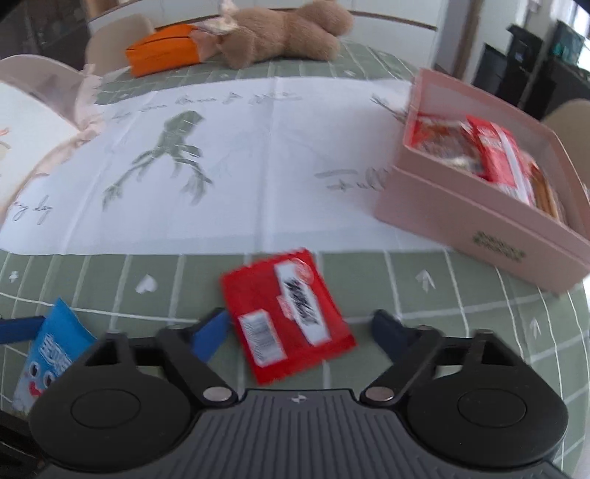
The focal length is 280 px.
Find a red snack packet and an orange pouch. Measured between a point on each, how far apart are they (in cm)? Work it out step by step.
Red snack packet: pixel (287, 320), depth ≈ 14.6 cm
Orange pouch: pixel (169, 49), depth ≈ 35.8 cm
Offset across the image ≈ 45.6 cm
Depth offset = 35.8 - 14.6 = 21.2 cm
Total distance = √(offset across the image² + depth offset²) = √(45.6² + 21.2²) = 50.3 cm
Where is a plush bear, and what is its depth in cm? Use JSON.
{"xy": [306, 32], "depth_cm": 34.6}
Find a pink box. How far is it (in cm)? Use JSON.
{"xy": [429, 198], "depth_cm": 16.6}
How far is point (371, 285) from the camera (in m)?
0.18
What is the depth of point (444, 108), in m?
0.27
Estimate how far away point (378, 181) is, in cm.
22.8
